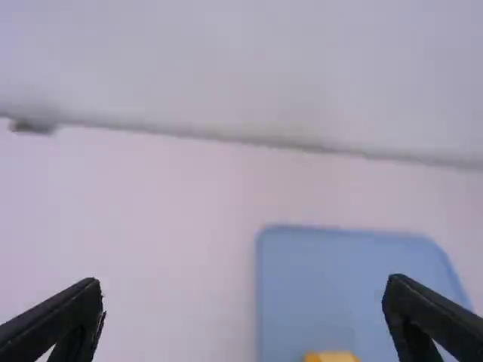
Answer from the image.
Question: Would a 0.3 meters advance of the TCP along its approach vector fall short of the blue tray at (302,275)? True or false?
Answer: false

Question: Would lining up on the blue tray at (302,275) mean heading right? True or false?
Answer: true

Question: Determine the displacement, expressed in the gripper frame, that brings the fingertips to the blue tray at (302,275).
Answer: right by 0.072 meters, down by 0.188 meters, forward by 0.209 meters

